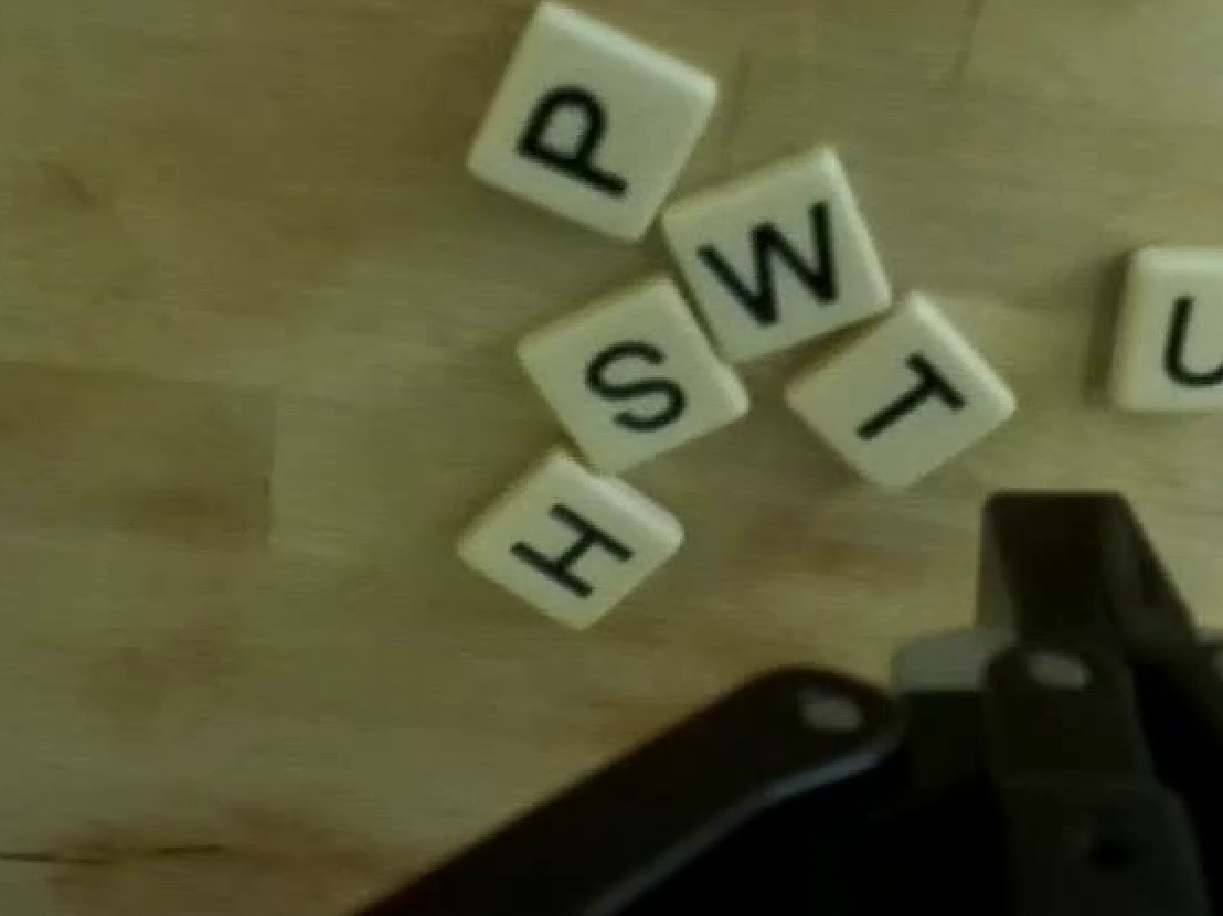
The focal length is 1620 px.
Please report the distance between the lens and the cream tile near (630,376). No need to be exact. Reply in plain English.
I'd say 171mm.
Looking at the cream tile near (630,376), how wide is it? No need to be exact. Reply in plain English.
Probably around 18mm.
